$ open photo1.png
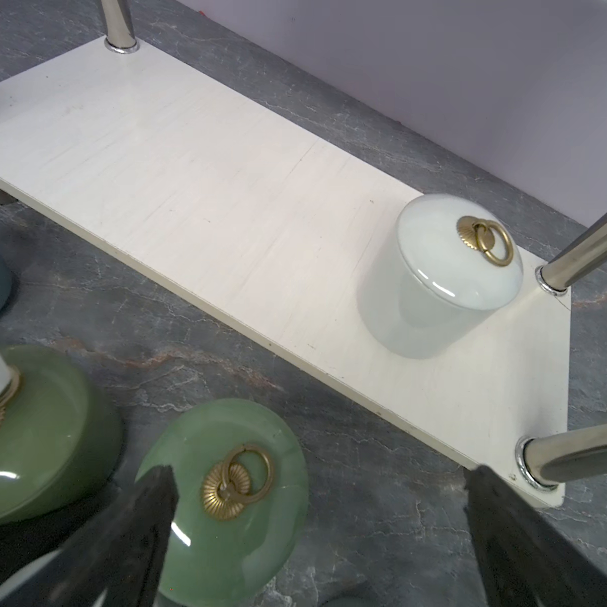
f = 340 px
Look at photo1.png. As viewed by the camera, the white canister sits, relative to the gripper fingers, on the right.
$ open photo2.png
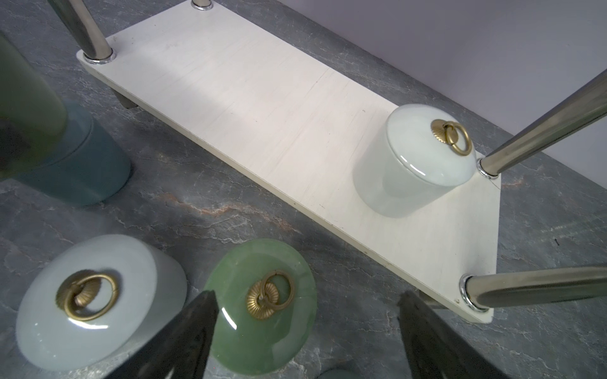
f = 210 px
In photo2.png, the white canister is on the left.
